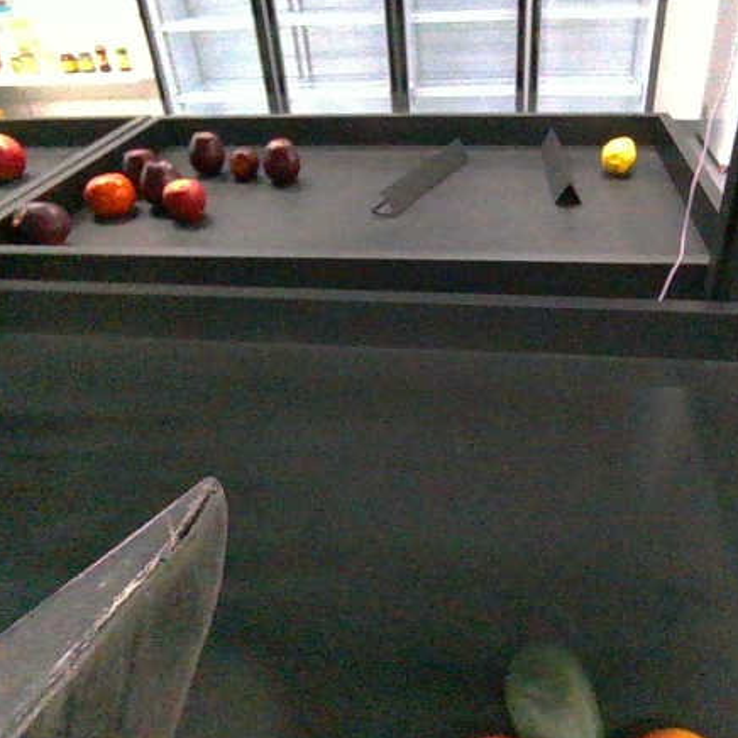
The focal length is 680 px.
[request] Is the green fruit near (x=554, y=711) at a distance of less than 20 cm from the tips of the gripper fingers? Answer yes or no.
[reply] no
